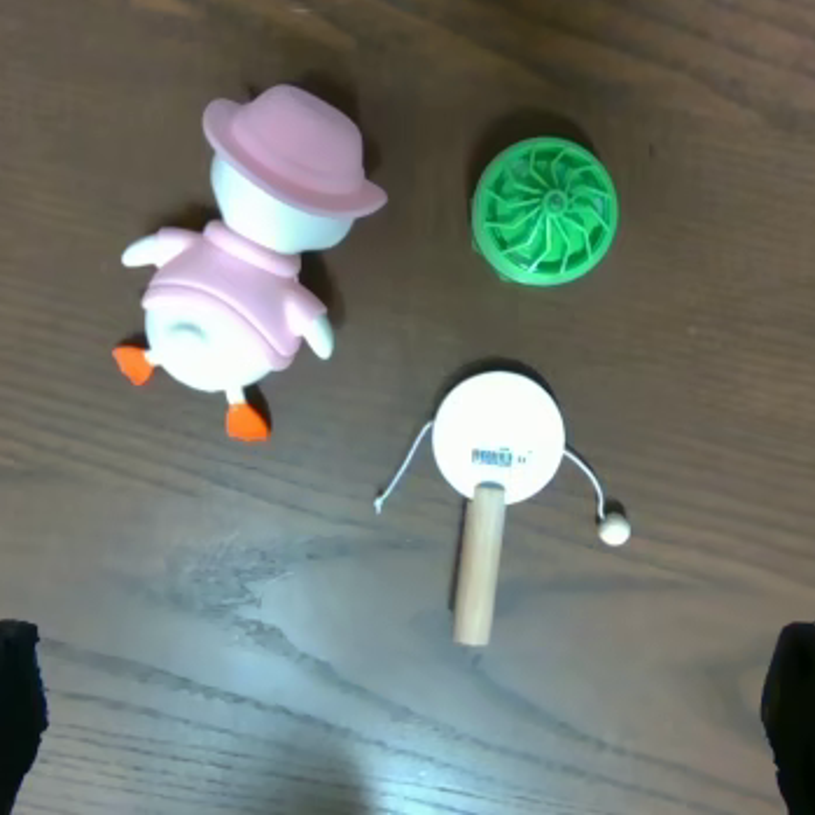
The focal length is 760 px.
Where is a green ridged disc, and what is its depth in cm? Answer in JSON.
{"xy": [547, 213], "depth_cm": 26.0}
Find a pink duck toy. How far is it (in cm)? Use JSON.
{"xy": [253, 265], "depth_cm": 25.1}
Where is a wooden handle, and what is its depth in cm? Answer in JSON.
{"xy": [479, 570], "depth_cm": 28.1}
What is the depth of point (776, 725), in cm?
9.1
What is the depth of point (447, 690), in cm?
30.1
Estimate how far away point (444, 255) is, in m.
0.292
